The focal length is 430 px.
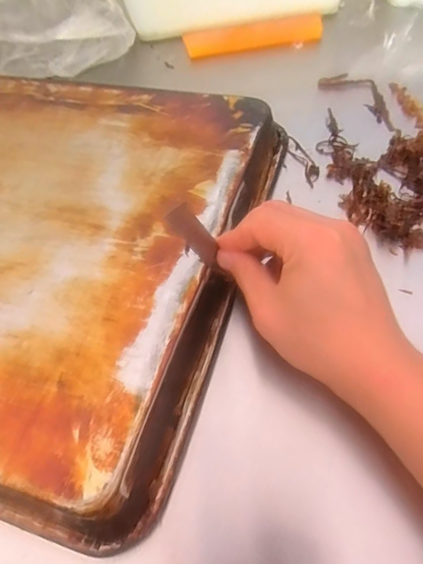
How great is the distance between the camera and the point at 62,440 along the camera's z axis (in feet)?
0.813

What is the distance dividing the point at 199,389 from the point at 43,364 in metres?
0.104

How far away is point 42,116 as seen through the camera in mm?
439

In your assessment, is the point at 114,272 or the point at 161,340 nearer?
the point at 161,340

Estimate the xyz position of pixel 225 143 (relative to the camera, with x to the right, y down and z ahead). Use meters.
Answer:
(0.013, -0.121, 0.376)

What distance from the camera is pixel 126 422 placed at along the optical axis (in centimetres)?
24.9

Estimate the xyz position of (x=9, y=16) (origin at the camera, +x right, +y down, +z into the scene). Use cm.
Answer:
(-22.5, -29.4, 47.8)

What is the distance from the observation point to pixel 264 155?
39.6 centimetres

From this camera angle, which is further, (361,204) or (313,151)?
(313,151)

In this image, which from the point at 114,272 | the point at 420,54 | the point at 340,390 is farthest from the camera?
the point at 420,54

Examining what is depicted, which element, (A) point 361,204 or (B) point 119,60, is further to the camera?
(B) point 119,60

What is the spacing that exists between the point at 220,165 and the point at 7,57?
36.8cm

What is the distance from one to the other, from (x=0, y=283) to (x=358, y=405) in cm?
26.1

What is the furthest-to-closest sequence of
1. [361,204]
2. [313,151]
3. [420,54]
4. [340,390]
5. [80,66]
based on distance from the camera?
1. [80,66]
2. [420,54]
3. [313,151]
4. [361,204]
5. [340,390]

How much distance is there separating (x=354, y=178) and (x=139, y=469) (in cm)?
30.1

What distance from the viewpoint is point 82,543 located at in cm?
24.9

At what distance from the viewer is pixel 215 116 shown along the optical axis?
401 millimetres

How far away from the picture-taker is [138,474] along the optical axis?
0.815 ft

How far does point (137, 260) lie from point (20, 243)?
10.2 centimetres

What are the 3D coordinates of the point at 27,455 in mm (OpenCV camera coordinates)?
(-105, 99, 246)

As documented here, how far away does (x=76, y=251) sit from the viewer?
328 mm

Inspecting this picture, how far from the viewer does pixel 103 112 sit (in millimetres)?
428

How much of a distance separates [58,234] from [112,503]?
203 mm
